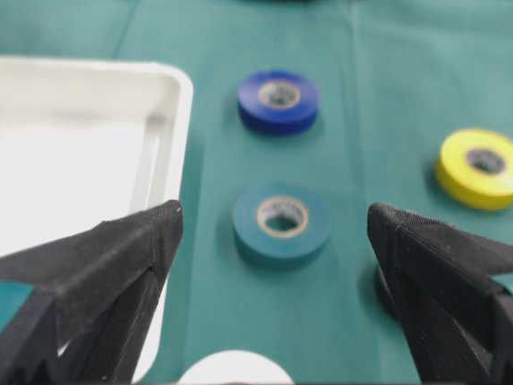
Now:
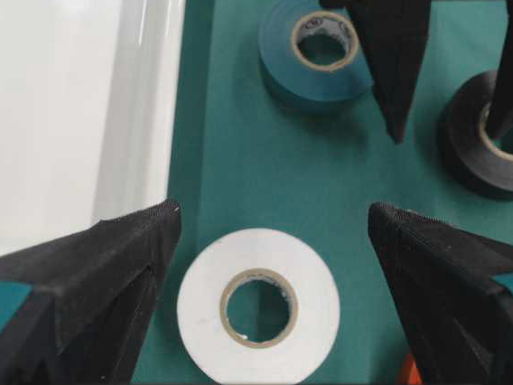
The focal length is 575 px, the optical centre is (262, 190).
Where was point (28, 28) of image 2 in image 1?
[60, 219]
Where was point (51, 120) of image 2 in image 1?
hidden
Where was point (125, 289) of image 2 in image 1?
on the gripper
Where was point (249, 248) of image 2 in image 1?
[232, 365]
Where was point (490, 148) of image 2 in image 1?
hidden
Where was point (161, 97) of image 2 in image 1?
hidden
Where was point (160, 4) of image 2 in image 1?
[162, 194]
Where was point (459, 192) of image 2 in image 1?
[398, 323]
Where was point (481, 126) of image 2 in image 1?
hidden
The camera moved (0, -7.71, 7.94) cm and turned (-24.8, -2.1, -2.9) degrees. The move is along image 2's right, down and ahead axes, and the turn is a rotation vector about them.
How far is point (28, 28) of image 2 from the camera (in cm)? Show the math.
Match in image 1: (60, 219)
Lens distortion: small
Without the rotation = (60, 219) rotated by (24.8, 2.1, 2.9) degrees = (74, -51)
Disparity in y = -51 - 28 = -79 px
Pixels from centre = -51 - 190 = -241 px
Depth = (focal length * move down - pixels from centre * move ahead) / disparity = (575 * (-7.71) - (-241) * 7.94) / (-79) = (-4433.25 - (-1913.54)) / (-79) = -2519.71 / (-79) = 31.9 cm
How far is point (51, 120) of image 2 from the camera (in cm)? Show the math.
Match in image 1: hidden, so can't triangulate
Depth by eye ≈ 30.5 cm
